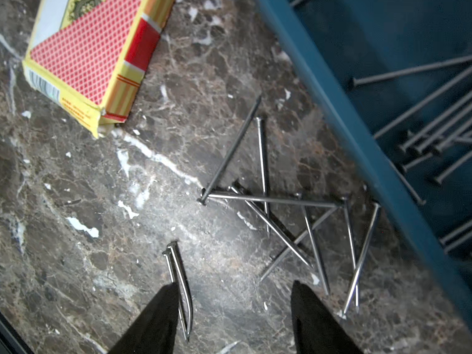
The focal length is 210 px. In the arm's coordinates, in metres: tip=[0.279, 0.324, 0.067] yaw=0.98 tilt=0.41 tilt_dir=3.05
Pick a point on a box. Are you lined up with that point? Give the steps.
Box: pixel (99, 23)
Going straight down, the gripper lands at: (248, 242)
Offset right in the picture ≈ -0.087 m
Offset up in the picture ≈ 0.130 m
Picture right, in the arm's axes = (cos(yaw), sin(yaw)) = (cos(0.98), sin(0.98)) = (0.557, 0.830)
Picture up, in the arm's axes = (-sin(yaw), cos(yaw)) = (-0.830, 0.557)
Move = offset right × picture right + offset up × picture up = -0.087 × (0.557, 0.830) + 0.130 × (-0.830, 0.557) = (-0.156, 0.000) m
Target = tip + move = (0.279, 0.324) + (-0.156, 0.000) = (0.123, 0.324) m
Distance to move = √((-0.156)² + 0.000²) = 0.156 m
Lined up (within 0.02 m)? 0.156 ≥ 0.02, so no
